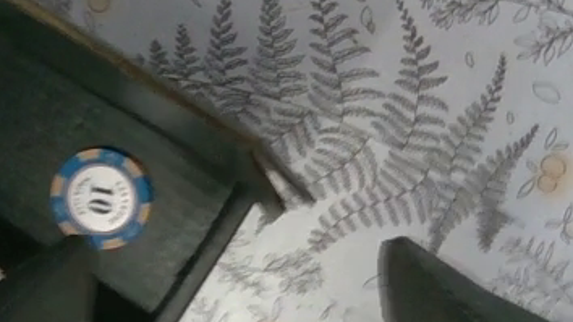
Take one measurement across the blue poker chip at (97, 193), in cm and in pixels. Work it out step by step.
Real size ≈ 4.0 cm
Edge pixels: (56, 175), (147, 216)
Size in pixels = sqrt((147 - 56)^2 + (216 - 175)^2) = 100 px
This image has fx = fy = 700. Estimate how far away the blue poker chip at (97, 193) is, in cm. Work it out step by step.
Distance = focal length * real size / size in pixels = 700 * 4.0 / 100 = 28.0 cm
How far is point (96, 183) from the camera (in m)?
0.274
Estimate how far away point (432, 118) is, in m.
0.258
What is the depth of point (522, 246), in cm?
25.9
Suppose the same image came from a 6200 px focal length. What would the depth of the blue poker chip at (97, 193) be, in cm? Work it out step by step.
Distance = focal length * real size / size in pixels = 6200 * 4.0 / 100 = 248.0 cm
